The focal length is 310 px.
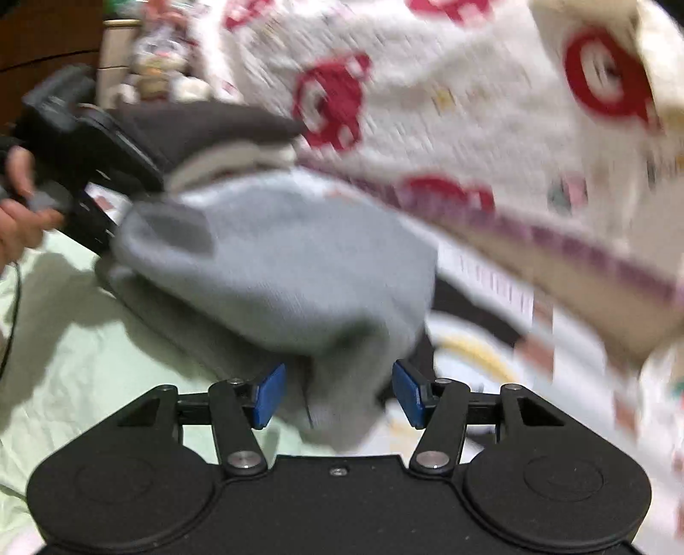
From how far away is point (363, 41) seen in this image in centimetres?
51.3

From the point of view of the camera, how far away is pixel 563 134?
0.398m

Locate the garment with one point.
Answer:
(278, 265)

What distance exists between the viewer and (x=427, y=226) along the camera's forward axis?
59.8 centimetres

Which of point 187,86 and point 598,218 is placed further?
point 187,86

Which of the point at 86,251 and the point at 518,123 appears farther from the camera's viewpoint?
the point at 518,123

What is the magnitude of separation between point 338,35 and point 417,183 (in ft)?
1.284

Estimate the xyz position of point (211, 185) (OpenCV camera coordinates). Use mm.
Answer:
(-218, -191, 501)

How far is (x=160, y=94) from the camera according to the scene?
2.091 feet

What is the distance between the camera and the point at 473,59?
0.425m

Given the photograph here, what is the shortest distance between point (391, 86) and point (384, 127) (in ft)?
0.298

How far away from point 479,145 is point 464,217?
14.2 centimetres

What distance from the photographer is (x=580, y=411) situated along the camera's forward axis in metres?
0.309

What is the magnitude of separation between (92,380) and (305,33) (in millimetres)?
793

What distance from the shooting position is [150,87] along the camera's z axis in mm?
601

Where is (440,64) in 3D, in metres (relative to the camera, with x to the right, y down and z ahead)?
(0.194, -0.434, 0.461)

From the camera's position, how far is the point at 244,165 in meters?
0.565

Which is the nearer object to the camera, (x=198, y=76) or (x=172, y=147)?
(x=172, y=147)
